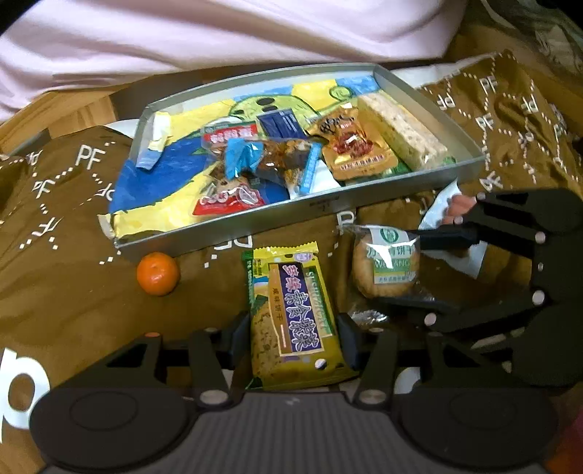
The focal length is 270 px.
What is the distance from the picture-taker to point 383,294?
6.58 inches

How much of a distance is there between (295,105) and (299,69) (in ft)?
0.242

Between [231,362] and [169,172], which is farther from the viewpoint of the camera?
[169,172]

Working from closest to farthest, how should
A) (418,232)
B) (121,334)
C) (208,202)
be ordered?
(121,334) < (418,232) < (208,202)

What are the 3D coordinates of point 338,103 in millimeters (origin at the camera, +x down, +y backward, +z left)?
(-198, -317, -59)

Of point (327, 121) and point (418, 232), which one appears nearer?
point (418, 232)

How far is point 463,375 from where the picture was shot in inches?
2.37

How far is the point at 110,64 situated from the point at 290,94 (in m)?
0.261

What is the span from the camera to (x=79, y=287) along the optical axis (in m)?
0.161

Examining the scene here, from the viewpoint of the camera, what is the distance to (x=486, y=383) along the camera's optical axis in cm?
5.4

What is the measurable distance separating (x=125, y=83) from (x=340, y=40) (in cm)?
31.3

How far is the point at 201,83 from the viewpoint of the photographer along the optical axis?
32.3cm

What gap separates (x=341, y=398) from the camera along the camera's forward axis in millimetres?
58

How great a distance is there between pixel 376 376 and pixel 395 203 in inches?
7.60

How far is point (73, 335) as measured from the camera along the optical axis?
0.133 meters

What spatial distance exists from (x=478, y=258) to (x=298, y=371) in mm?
175

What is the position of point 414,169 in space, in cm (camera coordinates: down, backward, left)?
(-8.1, -23.6, -11.8)

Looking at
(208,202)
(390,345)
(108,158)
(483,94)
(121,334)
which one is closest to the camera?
(390,345)

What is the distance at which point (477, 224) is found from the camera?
14.4 cm

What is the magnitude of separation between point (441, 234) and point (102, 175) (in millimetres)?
330

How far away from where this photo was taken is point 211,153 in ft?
0.852

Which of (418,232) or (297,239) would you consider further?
(297,239)

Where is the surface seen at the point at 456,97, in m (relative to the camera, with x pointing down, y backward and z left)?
(-0.237, -0.306, -0.248)
